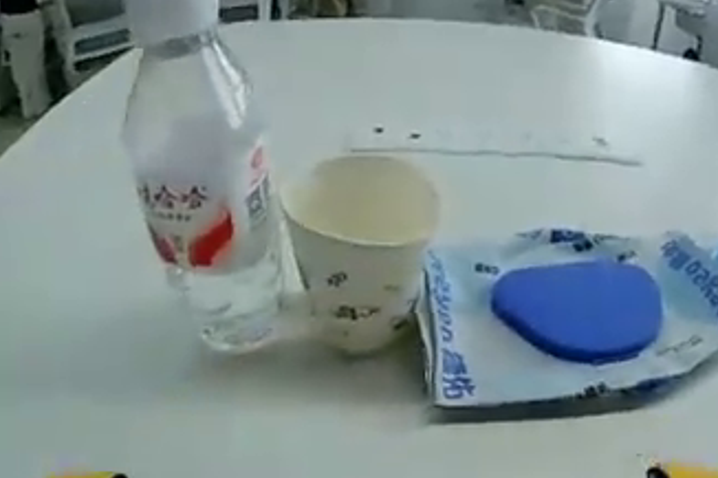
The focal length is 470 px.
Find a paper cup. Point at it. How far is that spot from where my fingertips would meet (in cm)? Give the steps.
Where the fingertips would meet: pixel (377, 452), depth ≈ 12.4 cm
Paper cup: pixel (364, 212), depth ≈ 21.2 cm
Ahead = object depth - fingertip depth = 21.2 - 12.4 = 8.8 cm
Right of the fingertips ≈ -0.8 cm
Down from the fingertips ≈ -7.8 cm
Total distance = √(ahead² + right² + down²) = √(8.8² + (-0.8)² + (-7.8)²) = 11.8 cm
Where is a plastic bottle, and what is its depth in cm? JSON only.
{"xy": [192, 133], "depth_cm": 15.2}
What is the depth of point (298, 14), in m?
2.58
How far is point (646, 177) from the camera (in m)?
0.39
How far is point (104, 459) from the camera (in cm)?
18.0
